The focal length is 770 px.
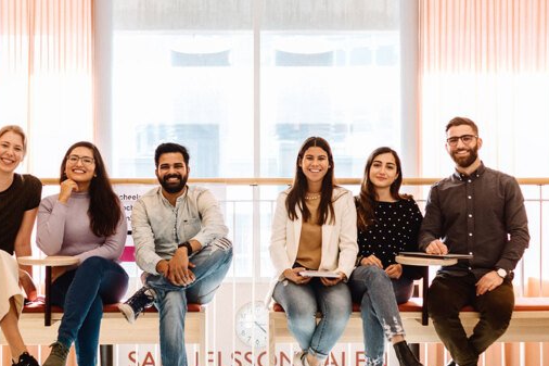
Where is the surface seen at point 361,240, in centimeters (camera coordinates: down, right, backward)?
(29, 44, -383)

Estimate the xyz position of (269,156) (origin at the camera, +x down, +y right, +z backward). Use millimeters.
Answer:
(-219, -42, -6490)

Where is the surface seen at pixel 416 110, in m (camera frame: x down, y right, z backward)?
(-0.59, 1.15, -6.31)

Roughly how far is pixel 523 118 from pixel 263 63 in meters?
2.19

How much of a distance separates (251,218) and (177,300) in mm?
2927

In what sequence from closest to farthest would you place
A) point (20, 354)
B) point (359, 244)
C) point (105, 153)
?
point (20, 354) < point (359, 244) < point (105, 153)

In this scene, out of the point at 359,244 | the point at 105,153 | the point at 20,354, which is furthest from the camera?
the point at 105,153

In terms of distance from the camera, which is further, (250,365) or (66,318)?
(250,365)

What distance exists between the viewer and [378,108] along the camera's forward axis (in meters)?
6.54

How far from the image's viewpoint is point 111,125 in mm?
6222

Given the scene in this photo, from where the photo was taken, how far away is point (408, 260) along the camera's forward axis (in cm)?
348

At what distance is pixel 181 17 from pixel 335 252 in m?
3.45

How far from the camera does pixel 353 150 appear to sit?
21.4ft

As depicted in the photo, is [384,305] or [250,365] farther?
[250,365]

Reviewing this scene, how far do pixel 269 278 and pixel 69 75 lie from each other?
91.5 inches

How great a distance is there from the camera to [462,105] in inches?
250

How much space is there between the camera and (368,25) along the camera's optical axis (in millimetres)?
6551

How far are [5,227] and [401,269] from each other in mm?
1914

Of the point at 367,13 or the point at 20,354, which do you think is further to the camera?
the point at 367,13

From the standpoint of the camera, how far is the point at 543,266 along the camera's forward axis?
6.29 metres

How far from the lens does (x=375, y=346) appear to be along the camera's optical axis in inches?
138

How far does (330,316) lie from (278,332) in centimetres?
37

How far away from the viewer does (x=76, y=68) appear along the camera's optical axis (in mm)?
6232
